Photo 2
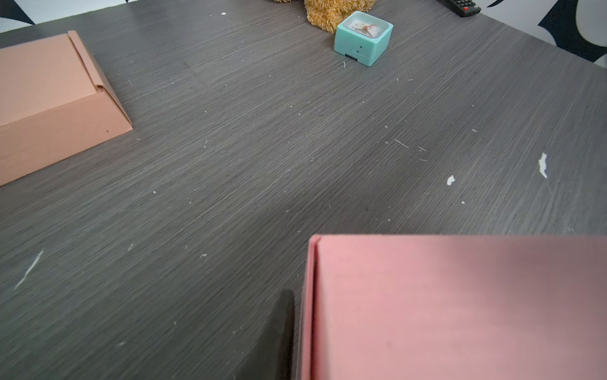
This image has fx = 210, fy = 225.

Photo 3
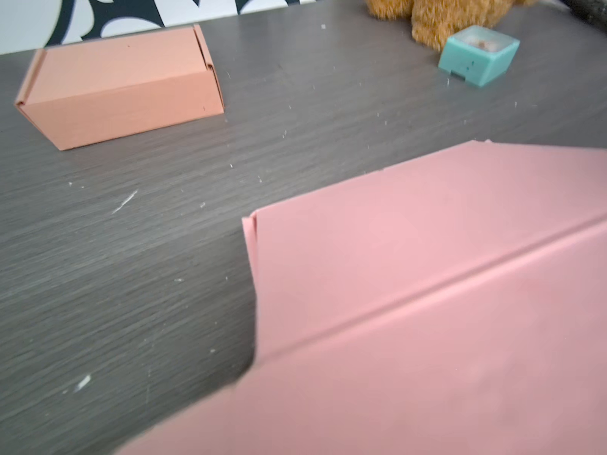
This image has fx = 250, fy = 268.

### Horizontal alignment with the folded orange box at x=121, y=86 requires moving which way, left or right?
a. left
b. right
a.

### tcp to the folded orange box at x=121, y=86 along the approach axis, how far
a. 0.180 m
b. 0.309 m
a.

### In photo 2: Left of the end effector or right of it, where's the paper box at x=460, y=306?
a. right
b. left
a.

